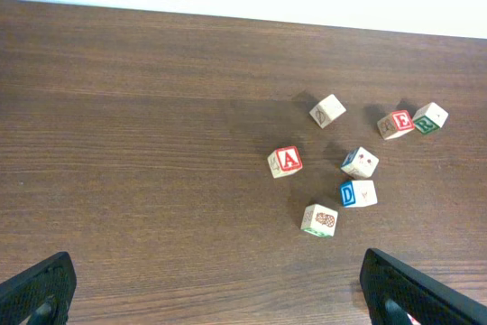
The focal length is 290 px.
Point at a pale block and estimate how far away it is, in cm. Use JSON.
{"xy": [320, 217], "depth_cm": 35.4}
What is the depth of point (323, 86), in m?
0.456
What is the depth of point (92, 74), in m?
0.396
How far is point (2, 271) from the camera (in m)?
0.307
